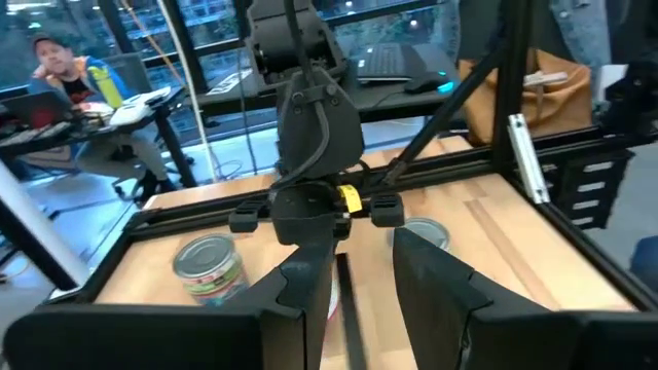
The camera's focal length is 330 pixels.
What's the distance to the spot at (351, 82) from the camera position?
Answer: 40.6 inches
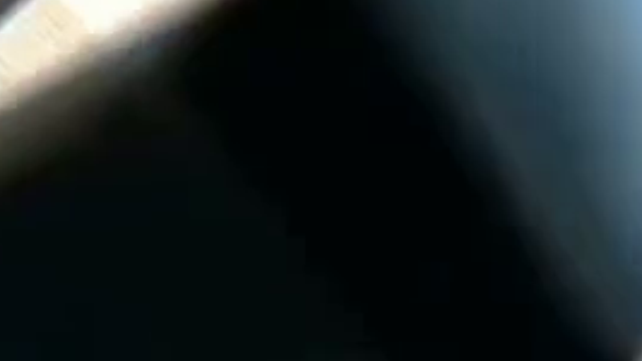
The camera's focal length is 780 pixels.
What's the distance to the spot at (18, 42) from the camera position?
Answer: 6.0 inches
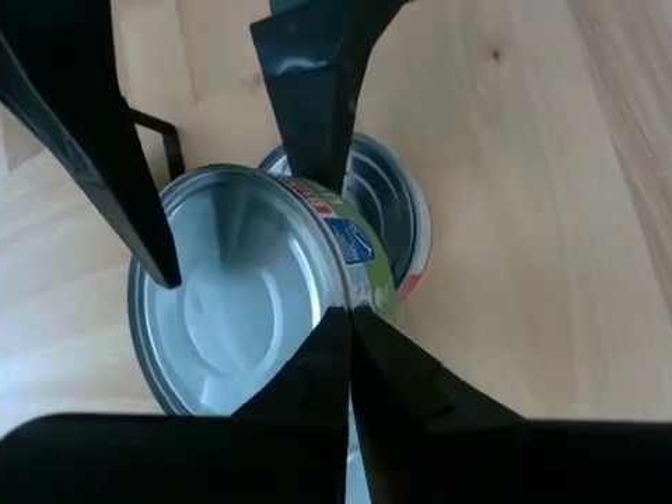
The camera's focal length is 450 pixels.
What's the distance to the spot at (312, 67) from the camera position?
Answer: 5.6 inches
